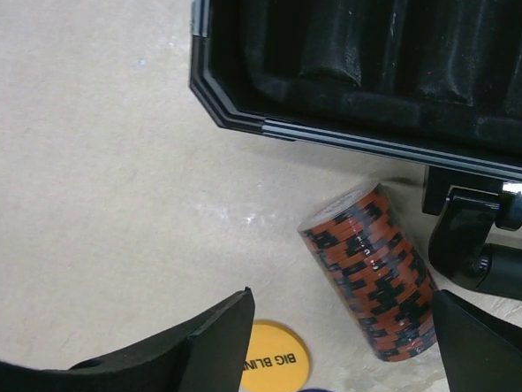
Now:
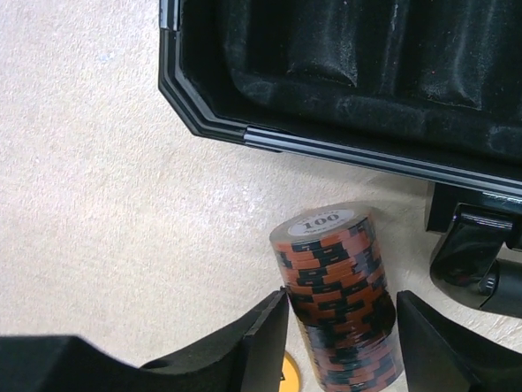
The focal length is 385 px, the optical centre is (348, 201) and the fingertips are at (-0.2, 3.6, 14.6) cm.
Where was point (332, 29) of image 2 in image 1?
[338, 36]
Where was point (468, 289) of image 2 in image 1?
[463, 270]
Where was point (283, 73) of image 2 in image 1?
[296, 75]
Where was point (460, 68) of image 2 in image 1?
[453, 69]
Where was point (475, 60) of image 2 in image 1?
[466, 62]
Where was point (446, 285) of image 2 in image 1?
[443, 267]
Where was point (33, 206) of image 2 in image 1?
[68, 200]
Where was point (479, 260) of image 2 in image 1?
[472, 242]
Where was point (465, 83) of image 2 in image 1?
[457, 82]
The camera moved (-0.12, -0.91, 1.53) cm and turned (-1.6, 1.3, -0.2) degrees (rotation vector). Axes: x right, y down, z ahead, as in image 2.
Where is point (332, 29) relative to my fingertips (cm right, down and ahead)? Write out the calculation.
Same point in image 1: (338, 36)
Lens distortion: small
With the camera's turn undone = (338, 36) rotated by (1.6, -1.3, 0.2) degrees = (330, 23)
Disparity in y = 23 - 29 = -6 px, too small to triangulate
Depth ~ 13.4 cm
Right of the camera = (x - centre x) * depth / focal length = (332 - 348) * 13.4 / 385 = -0.6 cm
Down from the camera = (y - centre y) * depth / focal length = (29 - 201) * 13.4 / 385 = -6.0 cm
From the fingertips = (right, down, depth) - fingertips = (-0.6, -6.0, 13.4) - (-0.2, 3.6, 14.6) = (-0.4, -9.6, -1.2) cm
Between the fingers? no
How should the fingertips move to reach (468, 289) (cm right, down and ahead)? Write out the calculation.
Same point in image 1: (463, 270)
Lens distortion: small
With the camera's turn undone = (463, 270) rotated by (1.6, -1.3, 0.2) degrees = (453, 259)
Disparity in y = 259 - 289 = -30 px
Pixels from centre = 259 - 201 = 58 px
Depth = (focal length * move down - pixels from centre * move ahead) / disparity = (385 * (-0.91) - 58 * 1.53) / (-30) = (-350.35 - 88.74) / (-30) = -439.09 / (-30) = 14.6 cm
Right of the camera = (x - centre x) * depth / focal length = (468 - 348) * 14.6 / 385 = 4.6 cm
Down from the camera = (y - centre y) * depth / focal length = (289 - 201) * 14.6 / 385 = 3.3 cm
From the fingertips = (right, down, depth) - fingertips = (4.6, 3.3, 14.6) - (-0.2, 3.6, 14.6) = (4.8, -0.3, 0.0) cm
Between the fingers? maybe
